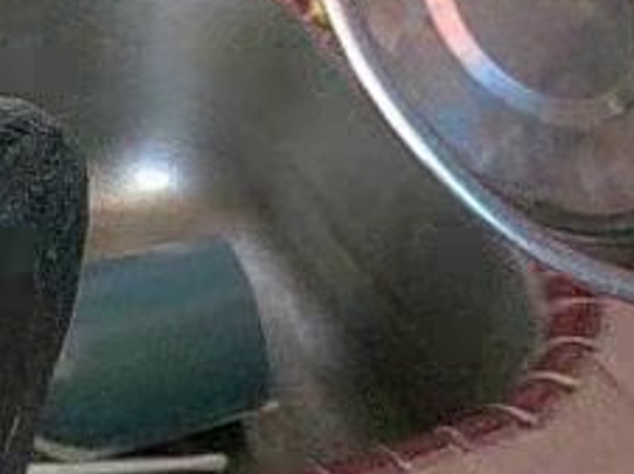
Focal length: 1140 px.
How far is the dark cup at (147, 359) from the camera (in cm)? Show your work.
Real size ~ 7.7 cm
Endpoints: (128, 255), (164, 445)
Size in pixels = sqrt((164 - 128)**2 + (445 - 255)**2) = 193 px
Depth = focal length * real size / size in pixels = 1140 * 7.7 / 193 = 45.5 cm
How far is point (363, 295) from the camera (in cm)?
48.8
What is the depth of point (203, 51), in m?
0.557
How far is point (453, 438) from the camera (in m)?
0.298
